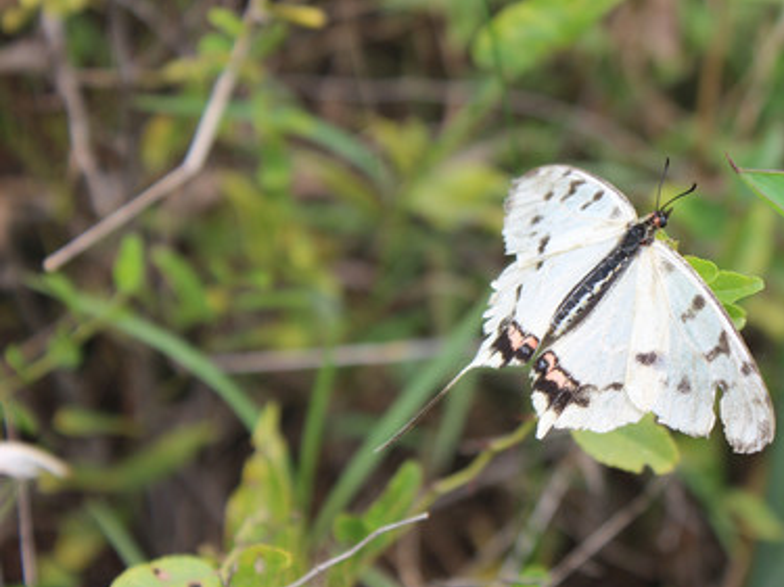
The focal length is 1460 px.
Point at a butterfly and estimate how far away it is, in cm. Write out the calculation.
Pixel: (613, 320)
Opposite edges: (509, 216), (755, 450)
Apparent size = sqrt((755 - 509)^2 + (450 - 216)^2) = 340 px
Real size ≈ 5.5 cm
Depth = focal length * real size / apparent size = 1460 * 5.5 / 340 = 23.6 cm
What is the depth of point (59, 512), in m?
0.344
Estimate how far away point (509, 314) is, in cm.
24.6
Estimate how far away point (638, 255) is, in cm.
24.2
